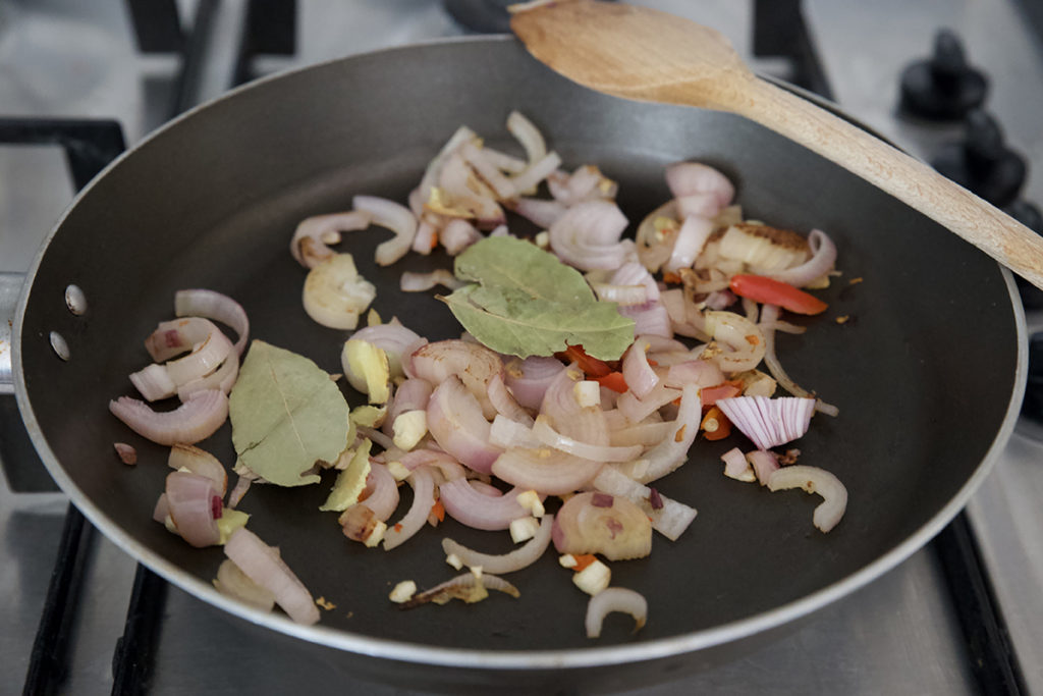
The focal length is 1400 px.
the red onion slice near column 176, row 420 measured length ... 3.4 centimeters
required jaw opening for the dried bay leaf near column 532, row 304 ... 3.3 centimeters
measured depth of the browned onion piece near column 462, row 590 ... 38.7 centimeters
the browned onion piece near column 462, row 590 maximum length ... 3.2 centimeters
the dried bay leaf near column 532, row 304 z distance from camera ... 43.3 centimeters
